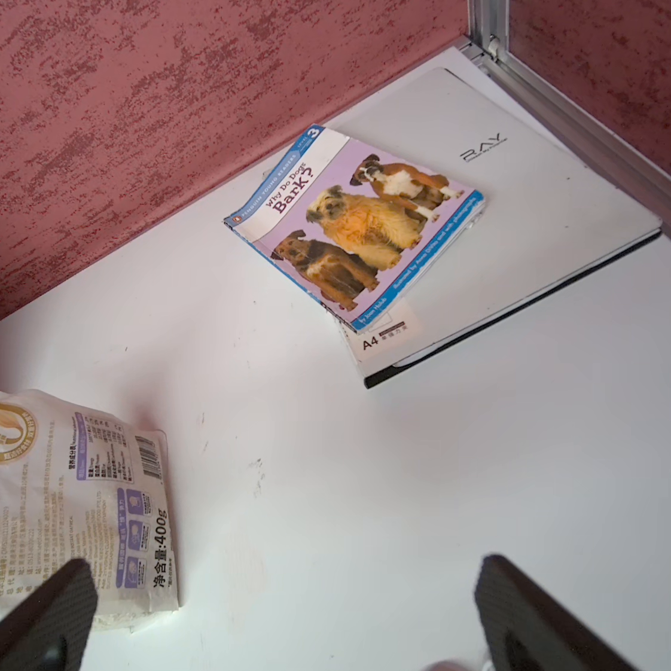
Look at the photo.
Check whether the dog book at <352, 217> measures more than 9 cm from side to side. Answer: yep
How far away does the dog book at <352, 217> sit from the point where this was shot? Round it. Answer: 39 cm from the camera.
